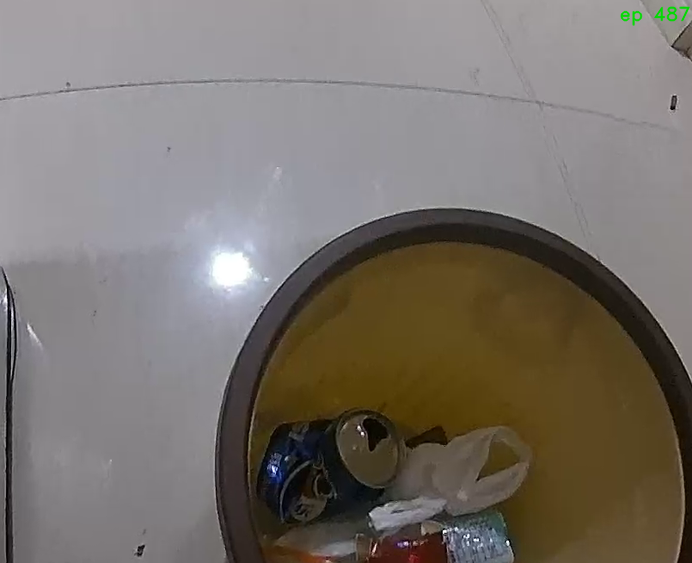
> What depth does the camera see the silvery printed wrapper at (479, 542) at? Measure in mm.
Around 396 millimeters.
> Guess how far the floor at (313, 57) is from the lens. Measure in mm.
Around 715 millimeters.
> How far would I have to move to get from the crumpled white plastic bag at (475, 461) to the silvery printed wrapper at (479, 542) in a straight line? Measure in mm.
Around 56 millimeters.
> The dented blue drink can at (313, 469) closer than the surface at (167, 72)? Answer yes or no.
Yes.
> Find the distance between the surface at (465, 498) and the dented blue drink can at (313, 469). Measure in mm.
Around 102 millimeters.
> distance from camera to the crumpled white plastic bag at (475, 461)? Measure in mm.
Around 403 millimeters.
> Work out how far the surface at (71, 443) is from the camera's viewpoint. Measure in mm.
Around 461 millimeters.
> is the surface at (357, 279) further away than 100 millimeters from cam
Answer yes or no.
Yes.
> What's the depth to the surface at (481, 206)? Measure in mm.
Around 670 millimeters.
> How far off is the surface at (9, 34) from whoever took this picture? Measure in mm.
Around 645 millimeters.
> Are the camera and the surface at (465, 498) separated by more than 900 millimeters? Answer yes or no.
No.
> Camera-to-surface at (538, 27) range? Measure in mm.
Around 868 millimeters.
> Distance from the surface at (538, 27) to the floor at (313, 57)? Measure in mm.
Around 372 millimeters.
